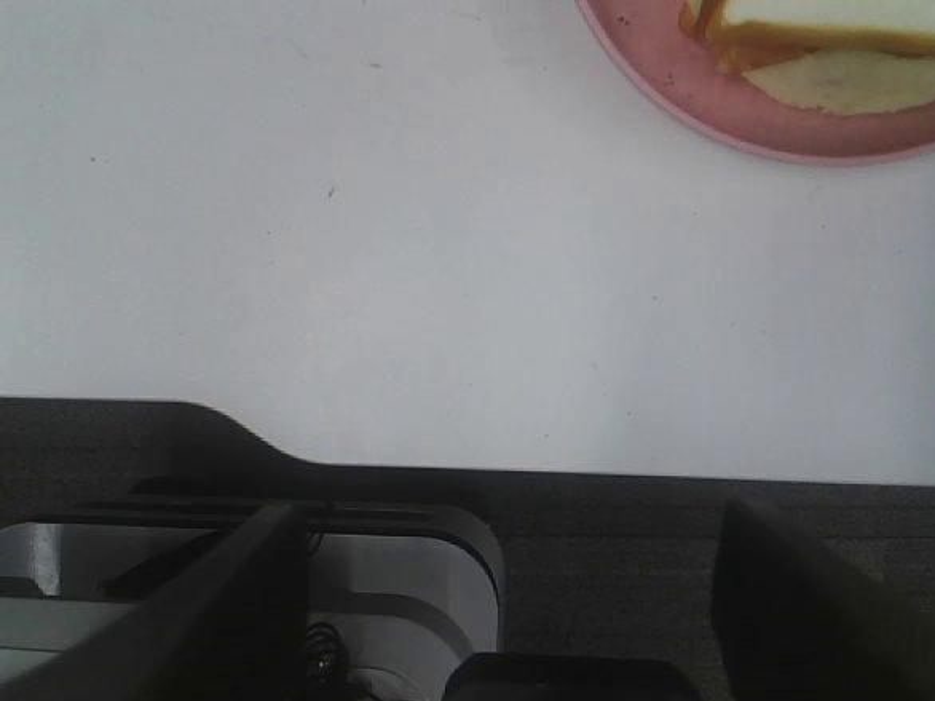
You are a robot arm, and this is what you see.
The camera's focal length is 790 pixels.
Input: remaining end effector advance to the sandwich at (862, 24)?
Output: 17.8 centimetres or so.
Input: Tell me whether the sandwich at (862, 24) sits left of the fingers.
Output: No.
